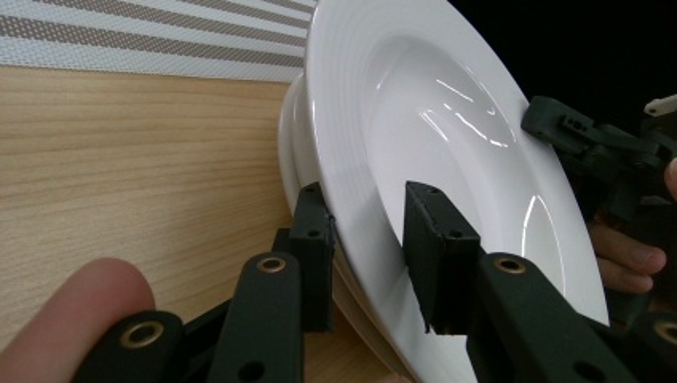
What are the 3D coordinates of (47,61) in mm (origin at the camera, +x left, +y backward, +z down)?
(115, -136, -52)

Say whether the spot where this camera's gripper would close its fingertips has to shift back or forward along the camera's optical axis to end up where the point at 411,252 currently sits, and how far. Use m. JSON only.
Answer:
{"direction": "back", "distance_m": 0.021}

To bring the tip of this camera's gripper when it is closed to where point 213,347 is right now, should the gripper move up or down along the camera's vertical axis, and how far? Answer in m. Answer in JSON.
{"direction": "down", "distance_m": 0.022}

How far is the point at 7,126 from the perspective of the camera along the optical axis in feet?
0.382

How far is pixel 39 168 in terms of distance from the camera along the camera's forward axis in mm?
116

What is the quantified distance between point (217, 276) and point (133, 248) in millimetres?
32

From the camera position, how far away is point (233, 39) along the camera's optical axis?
0.217 metres

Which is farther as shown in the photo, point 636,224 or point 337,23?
point 636,224

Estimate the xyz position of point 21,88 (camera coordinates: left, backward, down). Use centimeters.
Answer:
(11.5, -12.5, -3.8)

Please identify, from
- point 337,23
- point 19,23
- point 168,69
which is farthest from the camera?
point 168,69

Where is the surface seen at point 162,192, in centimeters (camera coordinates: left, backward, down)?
(7.1, -13.8, 0.0)

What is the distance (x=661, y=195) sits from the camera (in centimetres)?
20.5

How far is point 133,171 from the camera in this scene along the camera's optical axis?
13.5cm

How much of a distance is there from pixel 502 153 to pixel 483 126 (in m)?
0.020

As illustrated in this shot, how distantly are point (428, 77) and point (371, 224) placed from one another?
130mm

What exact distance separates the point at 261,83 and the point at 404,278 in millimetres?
161

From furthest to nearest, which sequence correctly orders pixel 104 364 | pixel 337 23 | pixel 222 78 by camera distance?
pixel 222 78 → pixel 337 23 → pixel 104 364

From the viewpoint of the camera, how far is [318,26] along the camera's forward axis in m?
0.102

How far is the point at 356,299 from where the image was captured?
0.090 m

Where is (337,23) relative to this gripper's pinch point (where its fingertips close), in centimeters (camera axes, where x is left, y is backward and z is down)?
(1.0, 0.0, -6.3)

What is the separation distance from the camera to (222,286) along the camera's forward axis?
5.27 inches

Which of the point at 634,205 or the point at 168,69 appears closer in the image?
the point at 168,69

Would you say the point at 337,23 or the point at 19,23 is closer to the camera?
the point at 337,23

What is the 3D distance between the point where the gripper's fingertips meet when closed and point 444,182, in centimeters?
8.9

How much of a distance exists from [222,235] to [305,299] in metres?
0.080

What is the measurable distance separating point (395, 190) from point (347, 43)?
0.072 meters

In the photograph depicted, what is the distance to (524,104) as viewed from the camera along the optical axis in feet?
0.731
